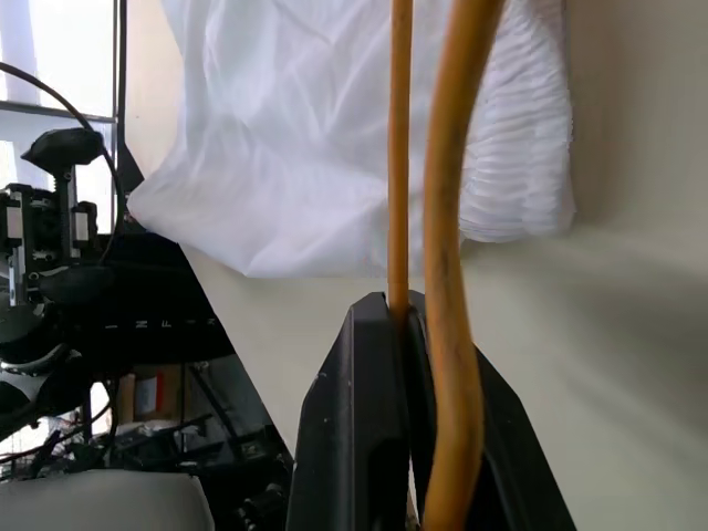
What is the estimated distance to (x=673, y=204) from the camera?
92 millimetres

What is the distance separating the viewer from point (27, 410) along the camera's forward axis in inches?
16.54

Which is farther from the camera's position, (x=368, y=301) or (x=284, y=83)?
(x=284, y=83)

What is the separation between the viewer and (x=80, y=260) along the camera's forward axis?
11.67 inches

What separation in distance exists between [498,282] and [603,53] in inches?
2.47

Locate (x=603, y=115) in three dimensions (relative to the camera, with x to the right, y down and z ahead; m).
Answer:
(0.059, -0.035, 0.100)

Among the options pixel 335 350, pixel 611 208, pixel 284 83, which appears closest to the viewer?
pixel 335 350

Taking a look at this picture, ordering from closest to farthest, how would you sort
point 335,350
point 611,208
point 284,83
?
point 335,350 < point 611,208 < point 284,83

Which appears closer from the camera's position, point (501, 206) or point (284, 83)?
point (501, 206)

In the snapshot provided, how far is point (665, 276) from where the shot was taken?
9.5 centimetres

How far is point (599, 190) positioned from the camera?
103 mm

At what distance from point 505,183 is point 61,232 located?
0.978 ft

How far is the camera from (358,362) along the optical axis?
68 mm

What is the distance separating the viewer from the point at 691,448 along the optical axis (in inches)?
3.73

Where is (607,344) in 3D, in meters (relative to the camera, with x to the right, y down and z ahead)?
(0.063, 0.019, 0.105)

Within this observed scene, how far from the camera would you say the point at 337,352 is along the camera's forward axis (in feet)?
0.239

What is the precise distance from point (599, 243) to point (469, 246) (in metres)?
0.039

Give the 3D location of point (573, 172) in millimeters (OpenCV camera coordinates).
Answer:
(55, -23, 107)

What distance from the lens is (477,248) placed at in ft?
0.440

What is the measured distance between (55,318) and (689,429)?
0.480 metres

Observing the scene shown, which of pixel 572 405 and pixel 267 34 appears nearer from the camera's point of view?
pixel 572 405

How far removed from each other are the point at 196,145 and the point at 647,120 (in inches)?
12.04

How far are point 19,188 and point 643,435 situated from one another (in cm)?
34.9
